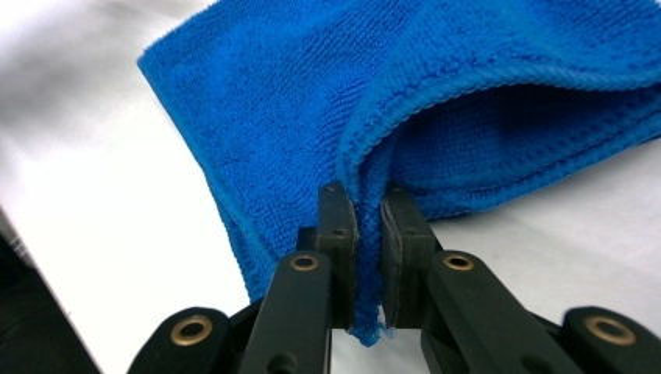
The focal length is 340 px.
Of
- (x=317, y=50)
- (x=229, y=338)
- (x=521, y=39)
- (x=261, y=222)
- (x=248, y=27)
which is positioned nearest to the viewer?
(x=229, y=338)

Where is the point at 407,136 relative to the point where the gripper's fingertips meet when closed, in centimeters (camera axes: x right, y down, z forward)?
(1.4, -2.1, -1.5)

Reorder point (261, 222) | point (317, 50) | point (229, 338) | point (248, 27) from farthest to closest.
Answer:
point (248, 27) → point (317, 50) → point (261, 222) → point (229, 338)

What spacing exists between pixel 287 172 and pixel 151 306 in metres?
0.075

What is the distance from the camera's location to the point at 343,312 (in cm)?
7.4

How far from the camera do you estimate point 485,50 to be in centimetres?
7.8

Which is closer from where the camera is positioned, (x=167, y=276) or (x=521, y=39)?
(x=521, y=39)

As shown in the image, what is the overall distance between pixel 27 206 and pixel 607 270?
0.248m

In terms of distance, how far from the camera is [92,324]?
0.436 feet

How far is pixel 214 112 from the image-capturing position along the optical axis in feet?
0.489

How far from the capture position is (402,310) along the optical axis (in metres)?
0.072

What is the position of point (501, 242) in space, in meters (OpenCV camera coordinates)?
(0.051, 0.017, 0.101)

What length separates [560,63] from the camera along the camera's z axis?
7.9cm

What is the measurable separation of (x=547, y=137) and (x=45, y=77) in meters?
0.288

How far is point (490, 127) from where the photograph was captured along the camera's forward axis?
0.093 metres

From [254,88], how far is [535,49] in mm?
103

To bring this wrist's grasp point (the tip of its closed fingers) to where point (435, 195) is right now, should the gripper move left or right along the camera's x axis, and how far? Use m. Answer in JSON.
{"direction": "right", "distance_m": 0.021}

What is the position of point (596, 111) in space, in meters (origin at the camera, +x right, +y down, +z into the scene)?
(0.069, -0.020, 0.088)

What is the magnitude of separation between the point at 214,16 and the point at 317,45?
0.223ft

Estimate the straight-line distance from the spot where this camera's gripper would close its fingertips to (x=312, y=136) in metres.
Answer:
0.028

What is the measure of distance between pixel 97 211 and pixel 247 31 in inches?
4.33

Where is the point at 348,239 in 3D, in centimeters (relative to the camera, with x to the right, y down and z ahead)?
(0.4, 1.1, 7.2)

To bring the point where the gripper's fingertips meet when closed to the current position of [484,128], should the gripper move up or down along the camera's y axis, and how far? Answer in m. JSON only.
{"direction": "up", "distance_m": 0.023}

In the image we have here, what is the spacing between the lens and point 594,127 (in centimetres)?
8.7

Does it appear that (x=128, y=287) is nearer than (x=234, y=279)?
No

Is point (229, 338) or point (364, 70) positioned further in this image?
point (364, 70)

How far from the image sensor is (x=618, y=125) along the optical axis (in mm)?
85
